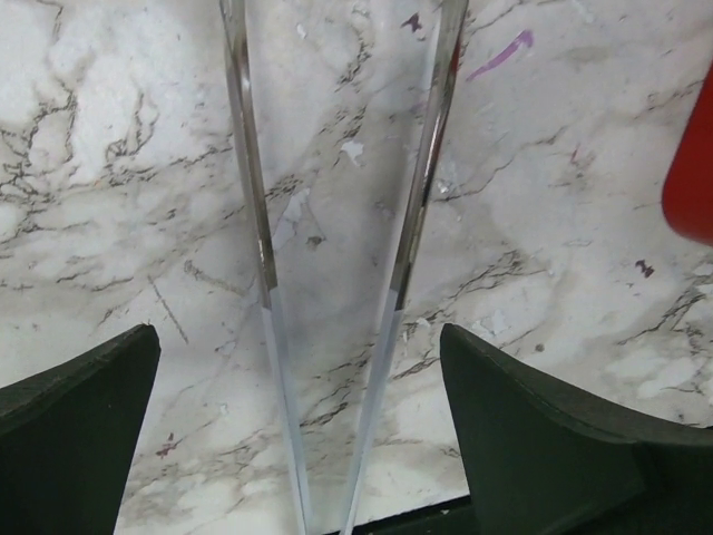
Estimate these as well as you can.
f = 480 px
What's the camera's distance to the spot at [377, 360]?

20.9 cm

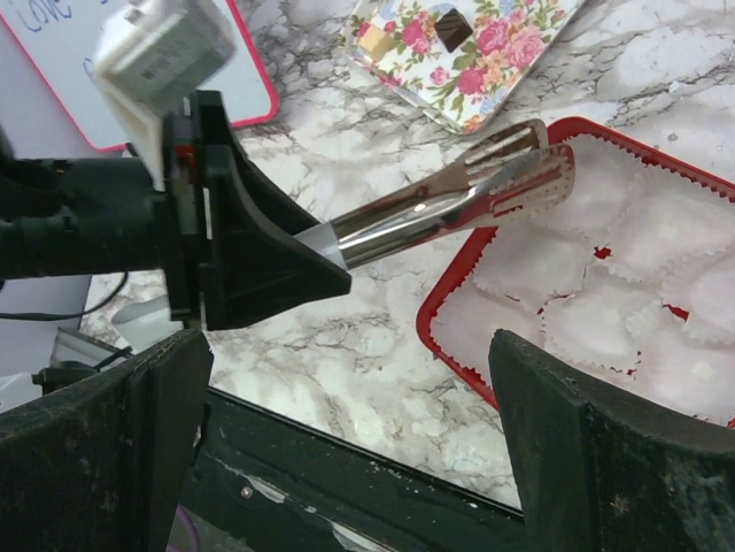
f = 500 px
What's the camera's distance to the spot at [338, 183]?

50.0 cm

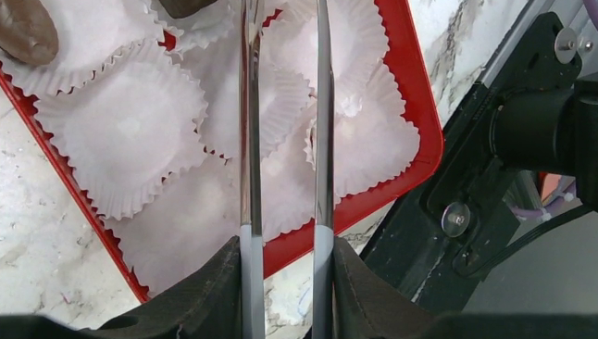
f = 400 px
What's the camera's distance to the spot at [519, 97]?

30.6 cm

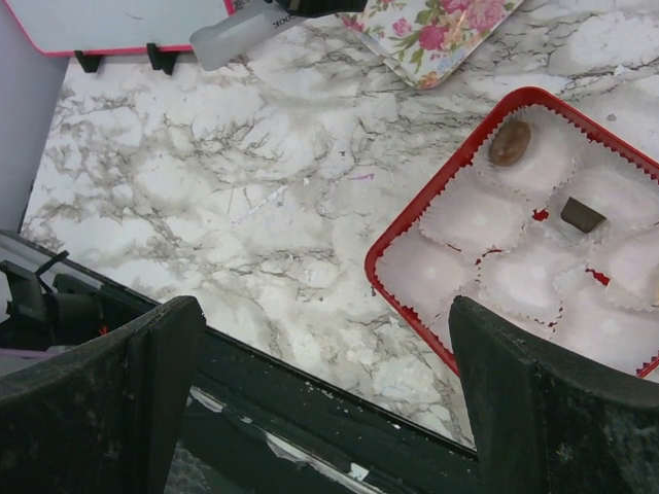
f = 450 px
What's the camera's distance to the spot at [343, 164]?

43.3 cm

